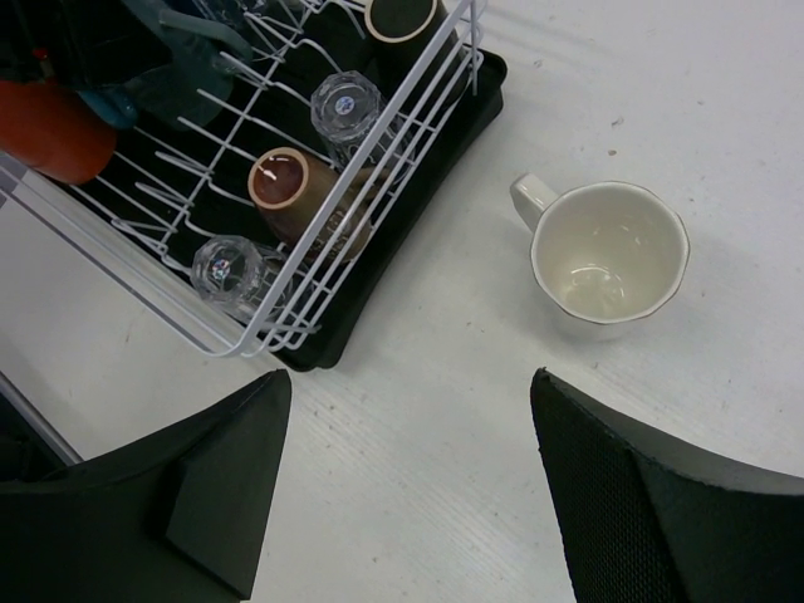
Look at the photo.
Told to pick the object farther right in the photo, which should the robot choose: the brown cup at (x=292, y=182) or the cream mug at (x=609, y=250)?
The cream mug.
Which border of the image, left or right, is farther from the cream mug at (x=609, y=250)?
Left.
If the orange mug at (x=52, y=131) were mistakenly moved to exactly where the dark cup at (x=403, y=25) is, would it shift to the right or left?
Right.
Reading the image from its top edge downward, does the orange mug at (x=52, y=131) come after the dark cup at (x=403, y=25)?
Yes.
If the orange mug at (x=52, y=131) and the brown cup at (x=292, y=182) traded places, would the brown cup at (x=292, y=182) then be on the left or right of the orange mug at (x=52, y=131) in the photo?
Left.
